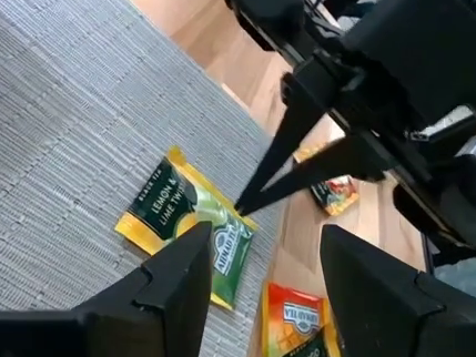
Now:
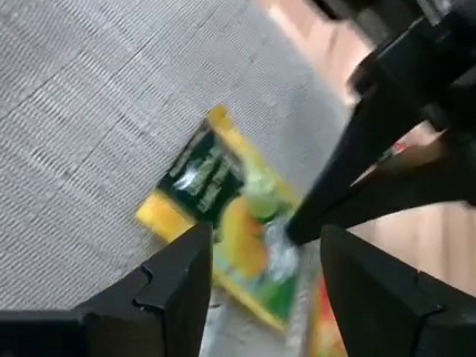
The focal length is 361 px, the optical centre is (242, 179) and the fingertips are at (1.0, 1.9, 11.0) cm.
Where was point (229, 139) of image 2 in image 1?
[183, 171]
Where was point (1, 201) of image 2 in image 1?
[34, 220]
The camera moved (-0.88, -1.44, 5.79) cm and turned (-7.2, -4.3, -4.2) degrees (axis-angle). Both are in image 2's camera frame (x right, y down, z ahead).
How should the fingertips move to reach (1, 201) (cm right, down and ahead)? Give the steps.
Same point in image 1: (34, 220)
Lens distortion: small
With the camera's turn undone = (34, 220) rotated by (7.2, 4.3, 4.2) degrees = (69, 160)
Parallax in x = 69 − 1 = 68 px
Pixels from centre = 69 − 242 = -173 px
Depth = (focal length × move right − pixels from centre × move ahead) ÷ parallax = (361 × (-0.88) − (-173) × 5.79) ÷ 68 = (-317.68 − (-1001.67)) ÷ 68 = 683.99 ÷ 68 = 10.1 cm
Right of the camera = (x − centre x) × depth ÷ focal length = (1 − 242) × 10.1 ÷ 361 = -6.7 cm
Down from the camera = (y − centre y) × depth ÷ focal length = (201 − 179) × 10.1 ÷ 361 = 0.6 cm
Offset = (right, down, depth) − fingertips = (-6.7, 0.6, 10.1) − (1.0, 1.9, 11.0) = (-7.7, -1.3, -0.9) cm
Between the fingers? no
